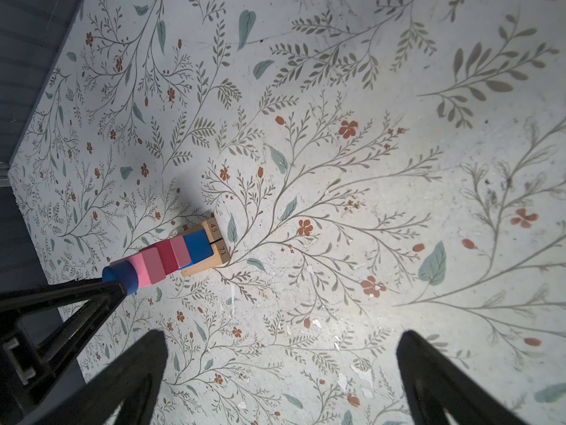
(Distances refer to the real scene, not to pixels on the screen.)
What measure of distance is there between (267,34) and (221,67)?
0.058 meters

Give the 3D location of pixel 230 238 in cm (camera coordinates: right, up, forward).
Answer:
(-6.1, -2.8, 27.6)

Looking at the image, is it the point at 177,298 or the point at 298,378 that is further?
the point at 177,298

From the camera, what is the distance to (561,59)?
13.3cm

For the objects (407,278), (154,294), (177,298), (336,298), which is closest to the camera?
(407,278)

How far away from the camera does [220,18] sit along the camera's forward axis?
0.230 meters

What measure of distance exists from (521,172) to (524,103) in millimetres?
39

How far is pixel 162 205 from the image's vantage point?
323 mm

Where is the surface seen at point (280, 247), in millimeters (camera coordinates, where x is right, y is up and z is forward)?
(-3, -33, 246)

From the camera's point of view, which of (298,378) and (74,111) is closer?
(298,378)

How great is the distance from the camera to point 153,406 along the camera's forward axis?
0.086 meters

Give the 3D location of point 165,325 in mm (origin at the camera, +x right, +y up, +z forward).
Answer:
(-182, -163, 372)

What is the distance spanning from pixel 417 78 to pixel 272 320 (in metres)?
0.249

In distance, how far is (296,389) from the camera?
0.884 ft

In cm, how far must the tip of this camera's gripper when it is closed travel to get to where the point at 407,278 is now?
14.1

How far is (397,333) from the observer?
205 millimetres

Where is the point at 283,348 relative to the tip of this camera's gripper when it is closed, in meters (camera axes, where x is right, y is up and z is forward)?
(0.001, -0.093, 0.173)

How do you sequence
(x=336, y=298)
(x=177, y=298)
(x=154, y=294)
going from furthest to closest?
1. (x=154, y=294)
2. (x=177, y=298)
3. (x=336, y=298)

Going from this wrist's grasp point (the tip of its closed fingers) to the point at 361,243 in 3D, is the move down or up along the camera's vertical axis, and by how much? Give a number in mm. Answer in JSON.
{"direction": "up", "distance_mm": 23}

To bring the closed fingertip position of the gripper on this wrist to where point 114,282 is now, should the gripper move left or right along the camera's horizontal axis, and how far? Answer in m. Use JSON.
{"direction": "left", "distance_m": 0.139}

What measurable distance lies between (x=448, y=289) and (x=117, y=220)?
442 mm

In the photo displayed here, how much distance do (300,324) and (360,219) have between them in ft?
0.408

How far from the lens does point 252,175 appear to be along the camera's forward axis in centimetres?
24.6

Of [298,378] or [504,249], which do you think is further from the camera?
[298,378]

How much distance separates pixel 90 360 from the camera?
0.541 meters

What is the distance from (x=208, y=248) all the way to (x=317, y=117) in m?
0.173

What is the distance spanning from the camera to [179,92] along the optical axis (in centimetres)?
27.2
